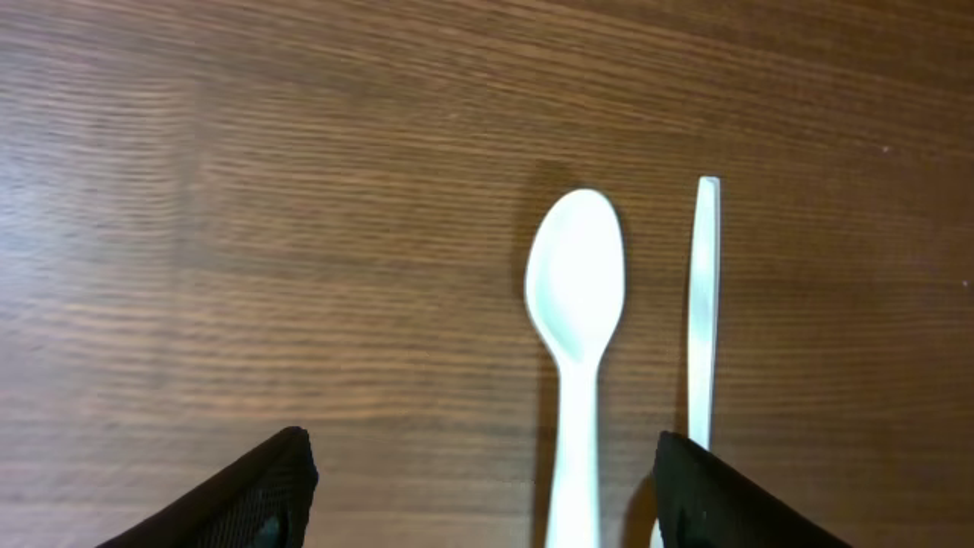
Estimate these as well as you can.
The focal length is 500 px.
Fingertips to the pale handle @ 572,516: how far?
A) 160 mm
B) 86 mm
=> B
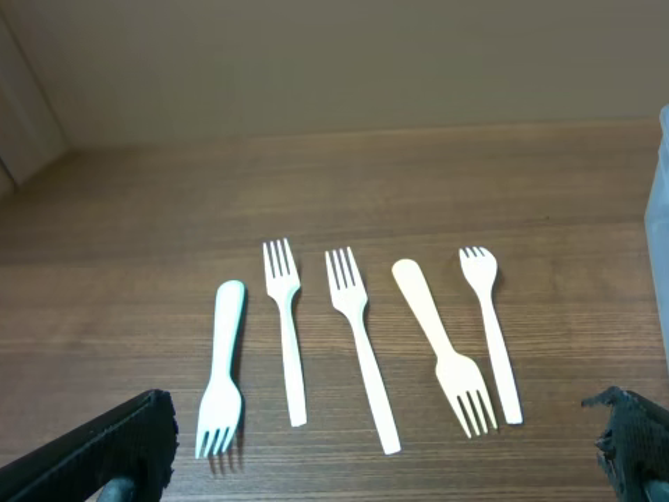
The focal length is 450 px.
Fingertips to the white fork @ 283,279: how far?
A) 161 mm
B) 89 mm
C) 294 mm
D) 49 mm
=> C
